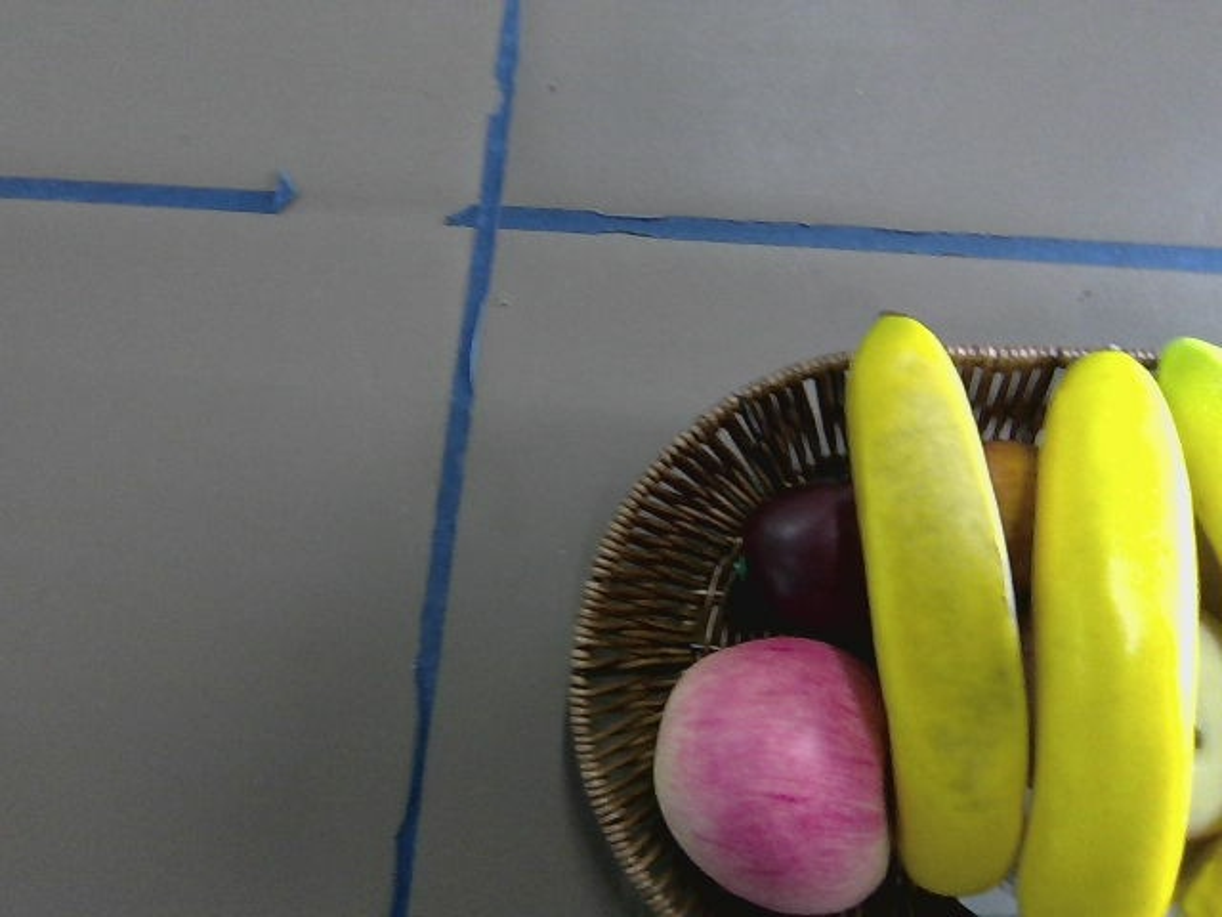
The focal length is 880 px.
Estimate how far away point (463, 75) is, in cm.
38.1
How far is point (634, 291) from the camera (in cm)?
36.5
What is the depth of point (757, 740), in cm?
26.0
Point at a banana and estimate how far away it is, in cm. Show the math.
Location: (927, 505)
Opposite edges: (871, 612), (1013, 594)
Size in pixels = sqrt((1013 - 871)**2 + (612 - 594)**2) = 143 px
Physical size ~ 3.9 cm
Depth = focal length * physical size / size in pixels = 880 * 3.9 / 143 = 24.0 cm
